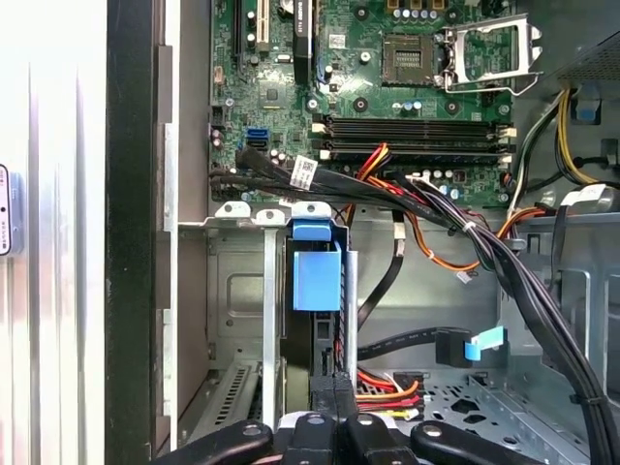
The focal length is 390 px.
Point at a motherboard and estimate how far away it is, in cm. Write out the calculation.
Position in the image: (320, 79)
Edges: (212, 103), (511, 103)
Size in pixels = 511 − 212 = 299 px
True size ≈ 24.3 cm
Distance = focal length × true size / size in pixels = 390 × 24.3 / 299 = 31.7 cm
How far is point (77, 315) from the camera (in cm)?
32.2
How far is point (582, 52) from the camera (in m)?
0.25
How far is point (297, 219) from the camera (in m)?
0.17
